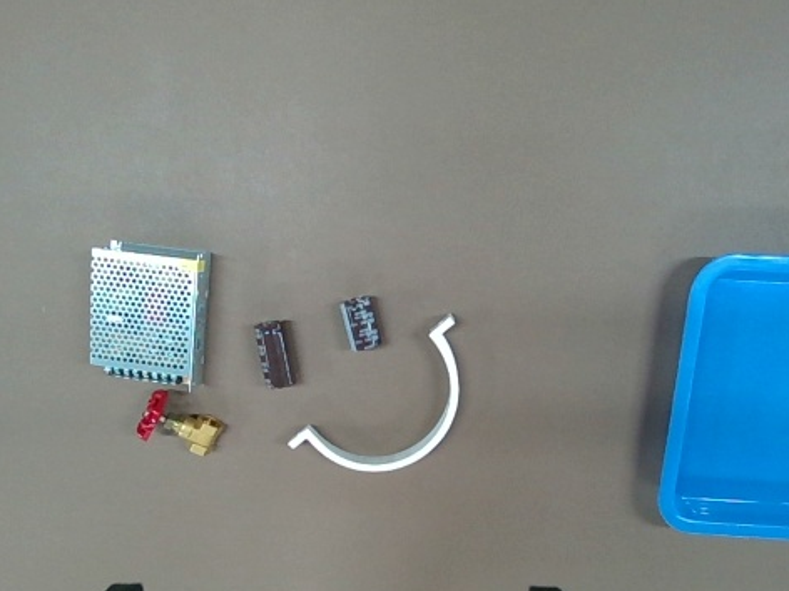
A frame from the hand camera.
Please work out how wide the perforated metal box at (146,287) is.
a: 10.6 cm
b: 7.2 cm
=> a
